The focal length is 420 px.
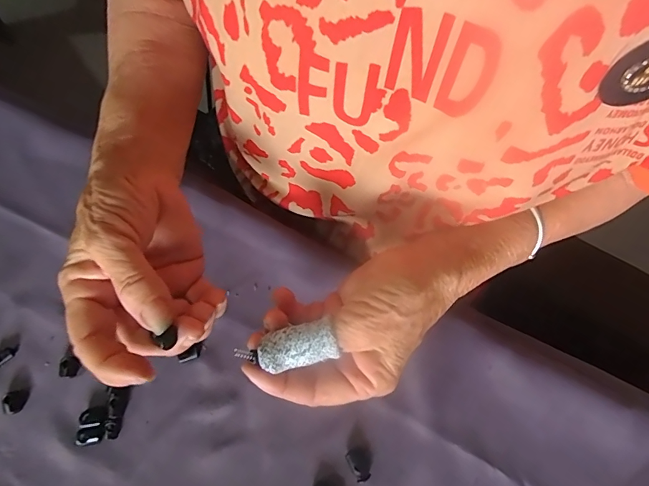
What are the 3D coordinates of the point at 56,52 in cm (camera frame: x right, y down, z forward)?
(-71.1, -50.7, 112.5)

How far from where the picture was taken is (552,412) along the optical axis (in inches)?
11.69

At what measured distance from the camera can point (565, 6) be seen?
161mm

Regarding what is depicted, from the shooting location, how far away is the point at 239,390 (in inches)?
11.71

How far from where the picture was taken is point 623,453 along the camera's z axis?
11.59 inches

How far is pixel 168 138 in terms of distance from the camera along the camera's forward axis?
282 millimetres

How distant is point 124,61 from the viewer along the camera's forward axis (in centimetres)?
28.4

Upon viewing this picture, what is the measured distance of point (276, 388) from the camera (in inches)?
9.10

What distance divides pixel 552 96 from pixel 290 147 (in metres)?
0.158

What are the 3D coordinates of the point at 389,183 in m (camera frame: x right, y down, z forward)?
(0.041, -0.037, 0.262)

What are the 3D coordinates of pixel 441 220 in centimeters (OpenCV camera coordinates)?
(7.6, -1.4, 26.9)

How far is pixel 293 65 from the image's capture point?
214 millimetres

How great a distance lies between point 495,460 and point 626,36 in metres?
0.264

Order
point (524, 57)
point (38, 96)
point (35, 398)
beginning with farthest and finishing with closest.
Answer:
1. point (38, 96)
2. point (35, 398)
3. point (524, 57)

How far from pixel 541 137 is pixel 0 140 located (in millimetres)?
403

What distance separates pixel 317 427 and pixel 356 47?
24.3 centimetres

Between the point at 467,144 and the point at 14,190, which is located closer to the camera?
the point at 467,144

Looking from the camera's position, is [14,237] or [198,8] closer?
[198,8]

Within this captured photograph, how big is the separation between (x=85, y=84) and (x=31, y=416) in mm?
1219

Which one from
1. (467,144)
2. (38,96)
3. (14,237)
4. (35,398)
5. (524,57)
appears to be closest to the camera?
(524,57)

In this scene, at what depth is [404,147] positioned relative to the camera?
0.232m

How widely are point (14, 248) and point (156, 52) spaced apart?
190 millimetres

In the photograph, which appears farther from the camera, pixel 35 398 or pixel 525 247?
pixel 35 398
